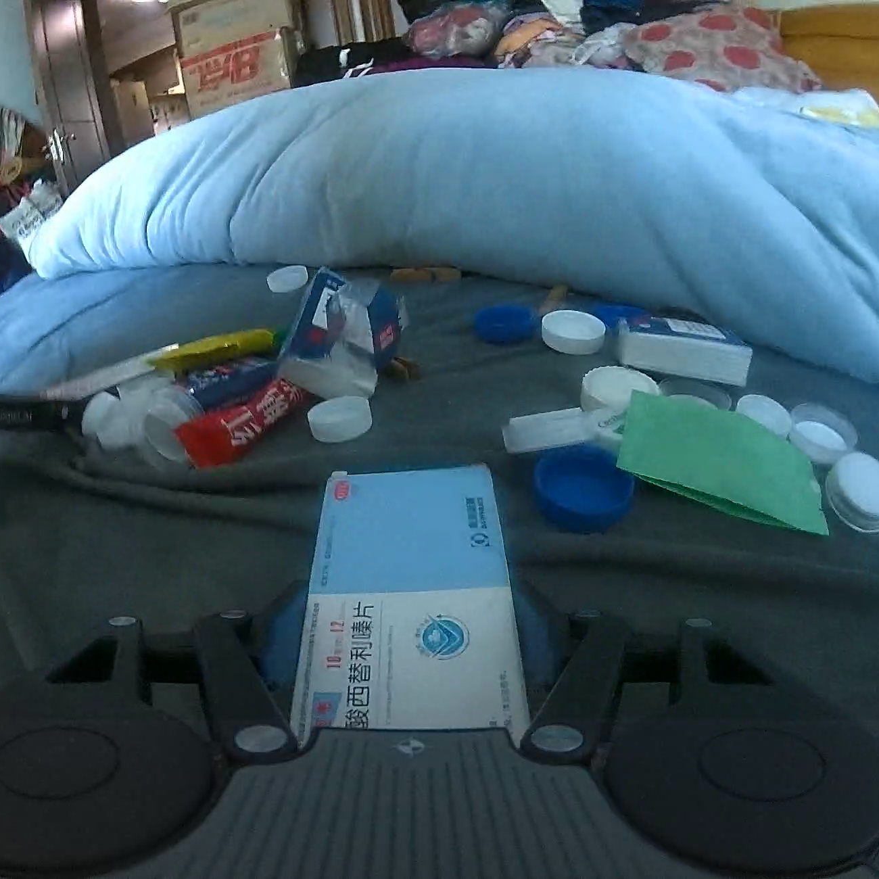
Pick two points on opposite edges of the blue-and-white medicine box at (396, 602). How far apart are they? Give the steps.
Actual size ~ 4.7 cm
Edges: (306, 602), (513, 604)
Size in pixels = sqrt((513 - 306)**2 + (604 - 602)**2) = 207 px
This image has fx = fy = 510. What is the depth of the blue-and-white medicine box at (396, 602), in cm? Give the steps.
Distance = focal length * actual size / size in pixels = 510 * 4.7 / 207 = 11.6 cm
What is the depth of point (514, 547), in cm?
17.8
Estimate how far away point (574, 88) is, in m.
0.311
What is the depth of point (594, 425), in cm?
20.5
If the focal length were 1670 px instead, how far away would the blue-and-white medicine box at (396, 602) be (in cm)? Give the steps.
Distance = focal length * actual size / size in pixels = 1670 * 4.7 / 207 = 37.9 cm
